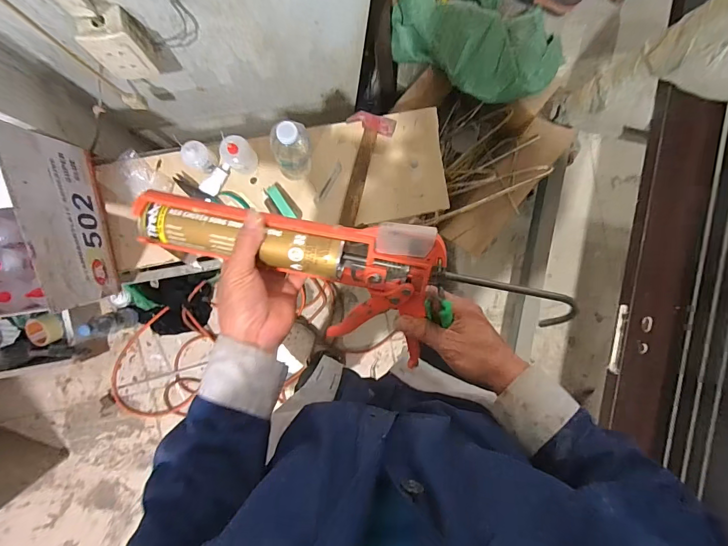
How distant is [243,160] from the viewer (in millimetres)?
710

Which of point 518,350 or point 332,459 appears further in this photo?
point 518,350

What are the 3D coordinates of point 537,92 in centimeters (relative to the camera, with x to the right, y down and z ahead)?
(46.2, -48.2, 103.7)

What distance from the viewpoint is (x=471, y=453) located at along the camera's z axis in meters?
0.299

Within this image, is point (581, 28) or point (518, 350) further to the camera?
point (581, 28)

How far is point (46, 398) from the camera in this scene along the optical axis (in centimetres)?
125.4

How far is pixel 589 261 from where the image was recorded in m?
1.353

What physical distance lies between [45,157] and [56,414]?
0.994m

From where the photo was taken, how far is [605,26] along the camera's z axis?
1.292m

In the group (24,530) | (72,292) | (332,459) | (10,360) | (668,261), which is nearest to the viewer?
(332,459)

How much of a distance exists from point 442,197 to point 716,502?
100.1 cm

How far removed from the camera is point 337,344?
1314 mm

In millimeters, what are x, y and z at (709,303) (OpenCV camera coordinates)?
(788, 70, 887)

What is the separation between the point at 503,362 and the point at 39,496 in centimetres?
153.0

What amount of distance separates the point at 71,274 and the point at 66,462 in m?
0.999

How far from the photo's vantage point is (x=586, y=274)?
1.364 meters

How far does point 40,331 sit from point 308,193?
3.204 ft

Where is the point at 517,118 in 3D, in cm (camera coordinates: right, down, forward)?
(42.9, -43.2, 109.0)

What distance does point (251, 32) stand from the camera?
0.666m

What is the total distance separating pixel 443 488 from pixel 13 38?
823mm

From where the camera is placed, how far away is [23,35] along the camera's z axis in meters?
0.581

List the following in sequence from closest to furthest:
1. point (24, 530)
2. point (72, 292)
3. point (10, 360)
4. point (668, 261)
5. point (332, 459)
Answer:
1. point (332, 459)
2. point (72, 292)
3. point (668, 261)
4. point (10, 360)
5. point (24, 530)
